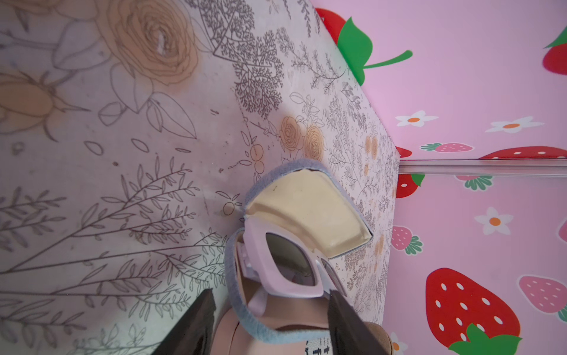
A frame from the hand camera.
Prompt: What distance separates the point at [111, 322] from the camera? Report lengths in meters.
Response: Around 0.083 m

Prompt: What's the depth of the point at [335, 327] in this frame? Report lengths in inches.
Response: Around 3.2 in

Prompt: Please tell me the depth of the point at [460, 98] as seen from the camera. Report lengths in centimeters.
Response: Around 28.5 cm

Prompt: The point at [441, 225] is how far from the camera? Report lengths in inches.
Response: Around 21.1 in

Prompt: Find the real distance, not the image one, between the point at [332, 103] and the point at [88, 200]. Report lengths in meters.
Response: Around 0.218 m

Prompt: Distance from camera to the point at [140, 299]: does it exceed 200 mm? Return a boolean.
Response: False

